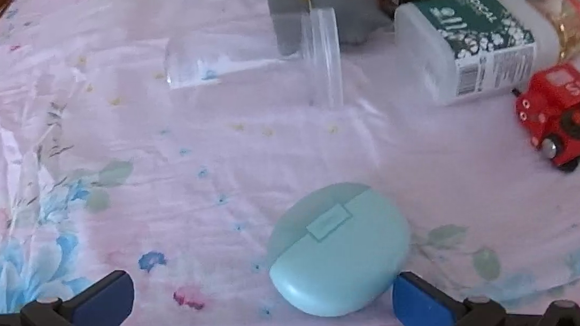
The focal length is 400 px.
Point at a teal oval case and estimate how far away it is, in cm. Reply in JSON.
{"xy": [339, 249], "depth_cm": 14.4}
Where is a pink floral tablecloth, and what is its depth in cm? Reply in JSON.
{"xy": [108, 121], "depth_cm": 23.9}
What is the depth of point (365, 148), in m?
0.195
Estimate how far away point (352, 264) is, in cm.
14.2
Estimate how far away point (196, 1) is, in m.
0.310
